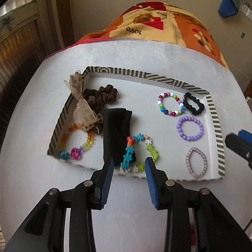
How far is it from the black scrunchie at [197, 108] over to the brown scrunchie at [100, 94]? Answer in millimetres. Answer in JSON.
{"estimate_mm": 240}
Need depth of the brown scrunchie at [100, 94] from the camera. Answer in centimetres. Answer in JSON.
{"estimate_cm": 23.9}
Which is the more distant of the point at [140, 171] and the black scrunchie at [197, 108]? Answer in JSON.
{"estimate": "black scrunchie at [197, 108]"}
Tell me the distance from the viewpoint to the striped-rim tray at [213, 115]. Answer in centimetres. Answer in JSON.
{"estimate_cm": 23.1}
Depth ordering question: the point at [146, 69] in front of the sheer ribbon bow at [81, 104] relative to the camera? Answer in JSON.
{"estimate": false}
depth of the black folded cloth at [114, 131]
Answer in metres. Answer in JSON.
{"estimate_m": 0.188}
